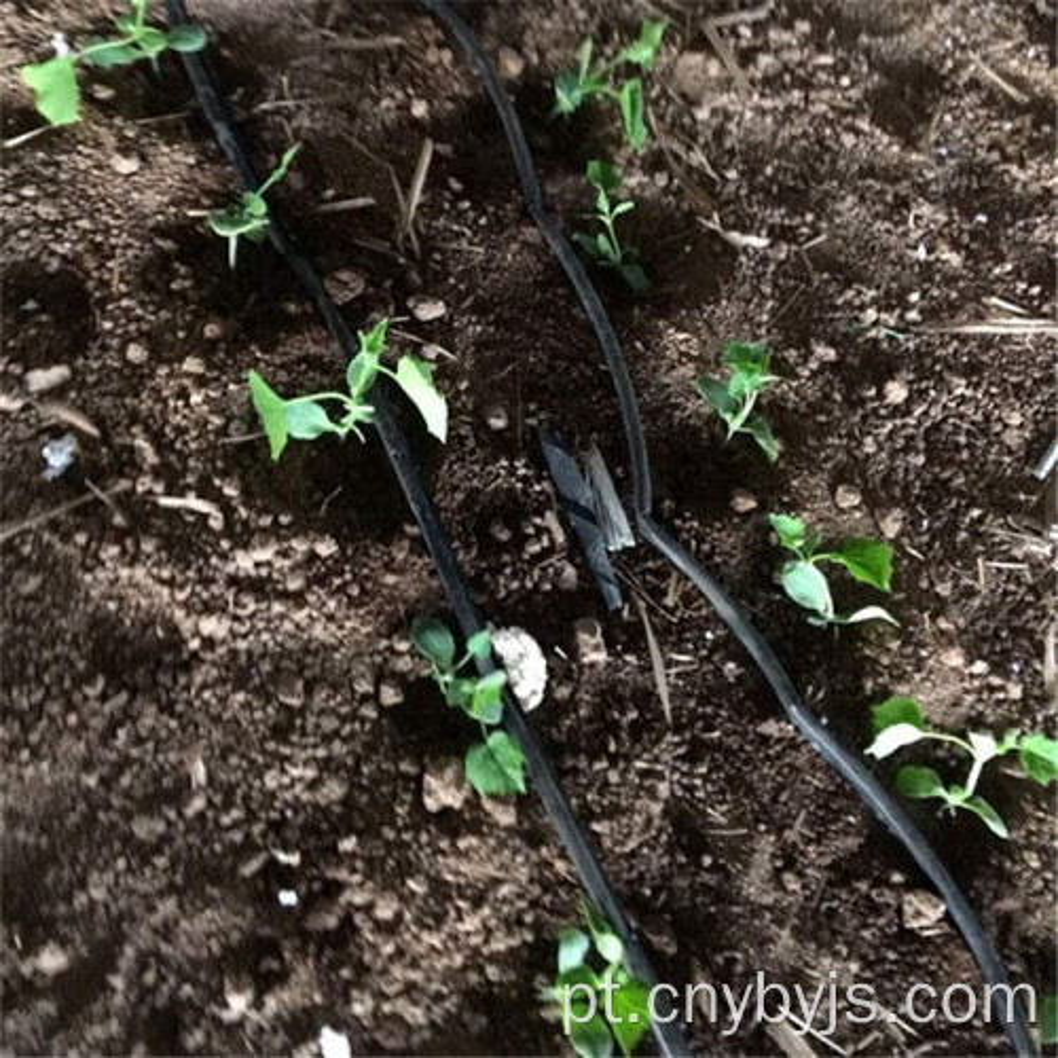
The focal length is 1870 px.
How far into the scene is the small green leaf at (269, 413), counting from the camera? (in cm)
109cm.

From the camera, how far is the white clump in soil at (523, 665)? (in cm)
112cm.

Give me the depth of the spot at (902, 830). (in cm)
111cm.

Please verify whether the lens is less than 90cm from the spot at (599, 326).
No.

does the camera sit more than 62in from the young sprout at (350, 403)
No.

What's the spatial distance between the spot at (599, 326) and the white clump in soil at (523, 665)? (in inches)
9in.

